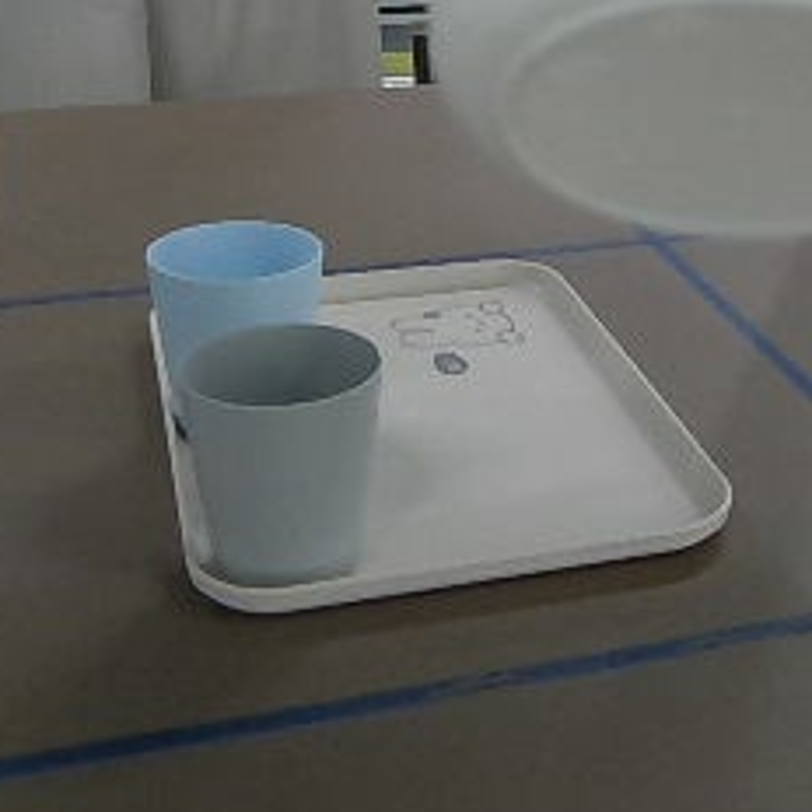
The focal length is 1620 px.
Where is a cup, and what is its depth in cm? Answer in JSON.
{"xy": [299, 526], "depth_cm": 60.4}
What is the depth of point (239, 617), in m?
0.599
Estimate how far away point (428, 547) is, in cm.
64.8
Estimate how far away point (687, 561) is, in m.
0.642
